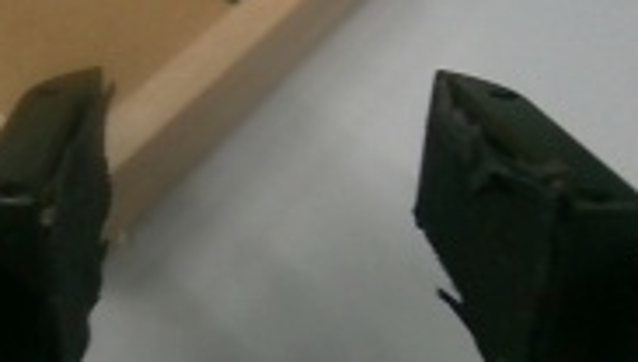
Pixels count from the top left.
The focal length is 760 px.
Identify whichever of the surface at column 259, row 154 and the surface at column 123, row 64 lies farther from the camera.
surface at column 259, row 154

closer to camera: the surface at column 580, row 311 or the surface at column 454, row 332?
surface at column 580, row 311

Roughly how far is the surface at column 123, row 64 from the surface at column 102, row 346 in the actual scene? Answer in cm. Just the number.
5.2

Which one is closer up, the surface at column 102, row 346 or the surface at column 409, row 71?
surface at column 102, row 346

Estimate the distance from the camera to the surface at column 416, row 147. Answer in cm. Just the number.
17.1

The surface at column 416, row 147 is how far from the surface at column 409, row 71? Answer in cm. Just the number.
2.1

